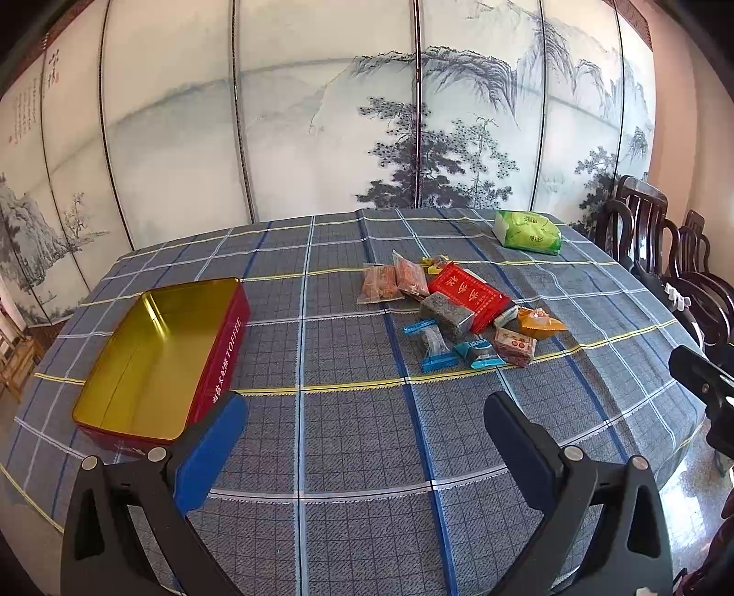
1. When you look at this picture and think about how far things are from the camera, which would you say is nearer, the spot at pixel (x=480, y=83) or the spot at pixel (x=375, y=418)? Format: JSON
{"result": "spot at pixel (x=375, y=418)"}
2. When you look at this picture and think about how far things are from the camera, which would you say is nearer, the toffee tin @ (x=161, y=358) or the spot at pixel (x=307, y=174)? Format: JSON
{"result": "toffee tin @ (x=161, y=358)"}
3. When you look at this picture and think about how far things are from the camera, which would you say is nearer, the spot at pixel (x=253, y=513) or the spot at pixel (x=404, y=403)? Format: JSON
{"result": "spot at pixel (x=253, y=513)"}
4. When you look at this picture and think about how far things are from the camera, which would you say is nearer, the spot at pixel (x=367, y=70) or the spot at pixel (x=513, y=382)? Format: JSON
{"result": "spot at pixel (x=513, y=382)"}
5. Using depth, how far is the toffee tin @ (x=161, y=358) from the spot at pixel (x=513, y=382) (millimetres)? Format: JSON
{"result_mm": 429}
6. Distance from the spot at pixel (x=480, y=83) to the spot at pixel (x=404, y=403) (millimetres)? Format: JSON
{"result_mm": 891}
